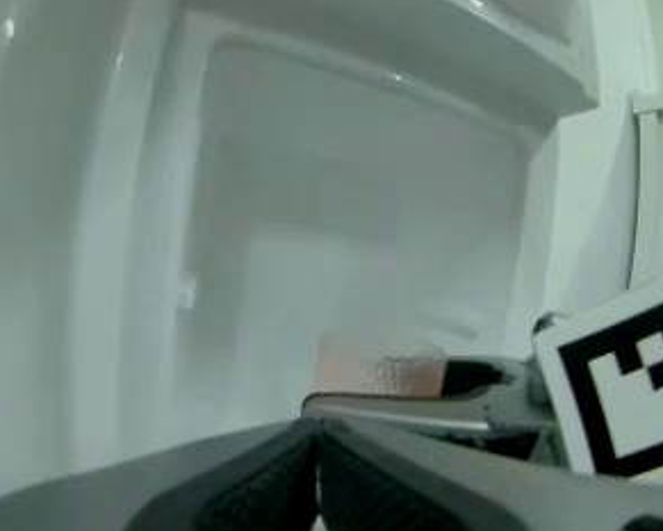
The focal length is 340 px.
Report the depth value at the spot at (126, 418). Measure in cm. 15.0 cm
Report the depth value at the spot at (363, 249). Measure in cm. 36.4 cm
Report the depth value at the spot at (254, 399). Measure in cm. 34.2 cm
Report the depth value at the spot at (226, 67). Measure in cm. 16.6 cm
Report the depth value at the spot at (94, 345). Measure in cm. 11.8 cm
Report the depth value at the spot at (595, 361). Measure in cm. 9.3 cm
